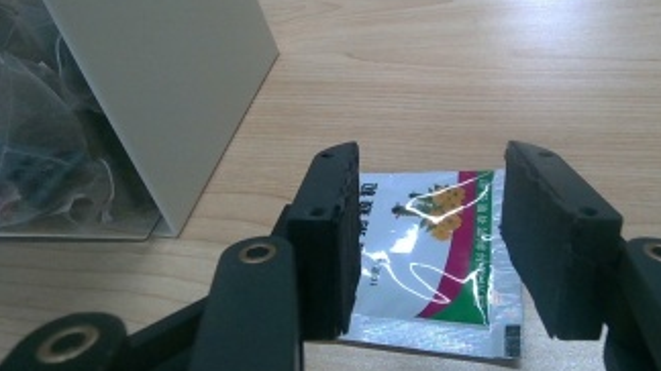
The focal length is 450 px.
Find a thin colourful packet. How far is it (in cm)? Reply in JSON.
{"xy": [439, 290], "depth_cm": 15.1}
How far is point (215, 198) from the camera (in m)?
0.20
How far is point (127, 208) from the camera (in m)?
0.17
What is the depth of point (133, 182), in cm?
17.6
